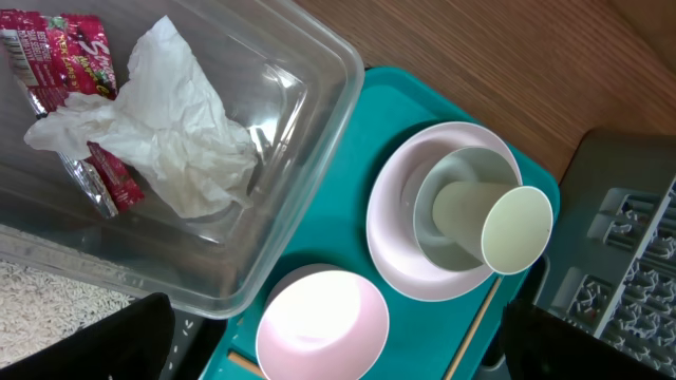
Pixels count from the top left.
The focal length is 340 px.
| gripper tip distance to the tissue near (163, 127) | 20.5 cm |
| sideways alignment to the small bowl near (324, 321) | left: 1.4 cm |
| fingertip move to the red wrapper near (57, 45) | left: 17.9 cm, up: 6.0 cm and forward: 16.3 cm |
